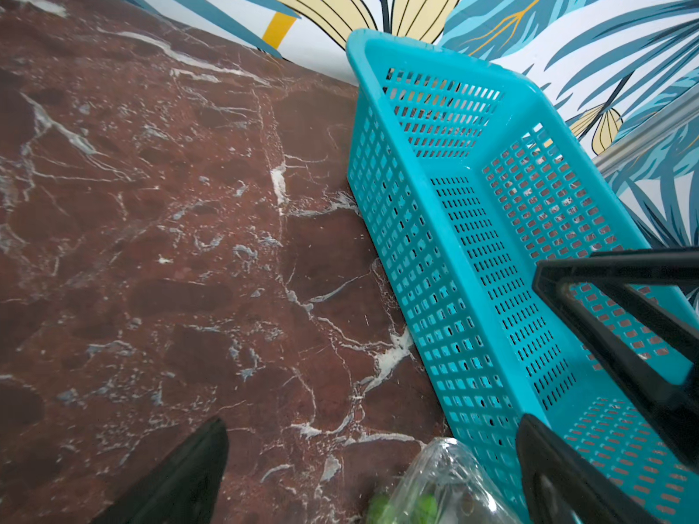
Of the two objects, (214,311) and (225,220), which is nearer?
(214,311)

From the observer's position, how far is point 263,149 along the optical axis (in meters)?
0.27

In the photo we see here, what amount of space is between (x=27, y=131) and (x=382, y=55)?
0.24 metres

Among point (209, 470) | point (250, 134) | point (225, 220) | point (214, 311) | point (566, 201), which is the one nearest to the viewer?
point (209, 470)

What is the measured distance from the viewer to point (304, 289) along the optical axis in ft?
0.74

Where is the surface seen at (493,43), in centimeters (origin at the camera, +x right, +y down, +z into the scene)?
(18.6, -26.5, 36.4)

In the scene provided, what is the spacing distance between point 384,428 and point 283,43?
0.38 metres

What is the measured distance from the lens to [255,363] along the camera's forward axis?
19.3 cm

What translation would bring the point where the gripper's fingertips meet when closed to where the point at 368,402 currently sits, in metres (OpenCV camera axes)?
(0.007, 0.044, 0.113)

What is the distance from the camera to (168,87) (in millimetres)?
254

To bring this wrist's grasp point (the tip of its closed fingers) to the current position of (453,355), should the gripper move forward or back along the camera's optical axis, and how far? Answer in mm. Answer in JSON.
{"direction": "forward", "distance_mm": 93}

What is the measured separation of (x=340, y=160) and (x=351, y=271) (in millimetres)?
116

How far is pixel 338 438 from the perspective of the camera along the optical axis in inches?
7.56

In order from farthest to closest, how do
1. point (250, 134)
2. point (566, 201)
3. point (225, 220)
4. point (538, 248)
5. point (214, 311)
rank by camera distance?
point (538, 248)
point (566, 201)
point (250, 134)
point (225, 220)
point (214, 311)

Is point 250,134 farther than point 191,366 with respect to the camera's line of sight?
Yes

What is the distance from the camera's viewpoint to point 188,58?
10.86 inches

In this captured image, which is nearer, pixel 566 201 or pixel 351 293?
pixel 351 293

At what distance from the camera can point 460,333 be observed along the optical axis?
0.18m

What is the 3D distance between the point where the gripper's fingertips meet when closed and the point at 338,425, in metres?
0.11

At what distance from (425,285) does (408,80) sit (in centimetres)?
16.8

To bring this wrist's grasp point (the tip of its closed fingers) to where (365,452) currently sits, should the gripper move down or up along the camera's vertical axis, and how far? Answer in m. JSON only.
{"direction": "down", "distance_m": 0.068}

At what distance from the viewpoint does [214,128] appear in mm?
256

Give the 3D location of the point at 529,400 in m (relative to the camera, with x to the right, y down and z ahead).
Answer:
(0.089, 0.064, 0.139)

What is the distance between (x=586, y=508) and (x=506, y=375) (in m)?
0.09

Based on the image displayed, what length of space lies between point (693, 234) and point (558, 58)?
1.312ft

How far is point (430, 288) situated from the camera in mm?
192

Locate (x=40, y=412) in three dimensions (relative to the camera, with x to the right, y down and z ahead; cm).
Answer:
(-14.5, 6.7, 15.0)
